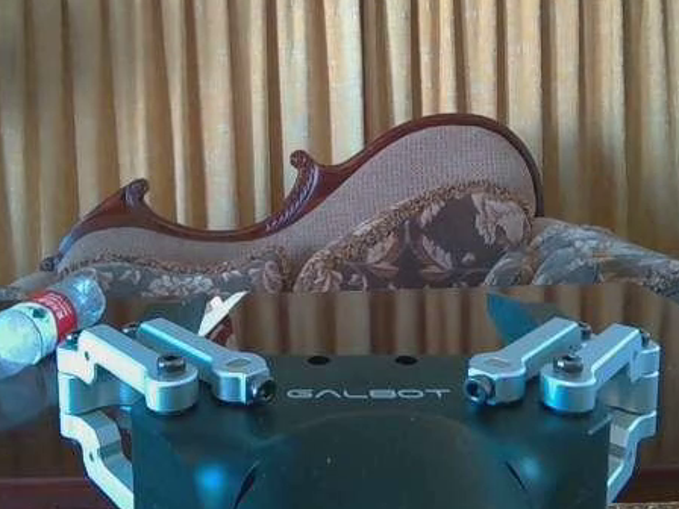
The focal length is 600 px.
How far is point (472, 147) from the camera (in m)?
1.958
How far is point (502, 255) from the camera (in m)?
1.690
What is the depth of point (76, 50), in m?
2.532
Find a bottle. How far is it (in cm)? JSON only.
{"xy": [20, 334], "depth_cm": 59.0}
